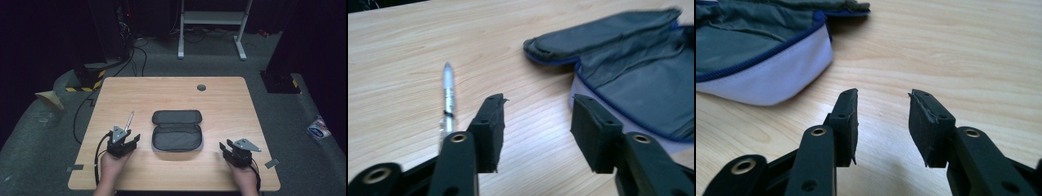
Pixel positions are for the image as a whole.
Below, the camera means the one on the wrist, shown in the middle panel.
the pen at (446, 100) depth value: 19.4 centimetres.
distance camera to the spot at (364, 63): 24.8 centimetres.
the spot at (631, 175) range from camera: 6.4 centimetres.
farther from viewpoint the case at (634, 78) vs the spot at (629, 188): The case at (634, 78).
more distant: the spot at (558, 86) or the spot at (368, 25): The spot at (368, 25).
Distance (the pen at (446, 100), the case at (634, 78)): 22.2 centimetres.
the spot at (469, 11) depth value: 35.2 centimetres.
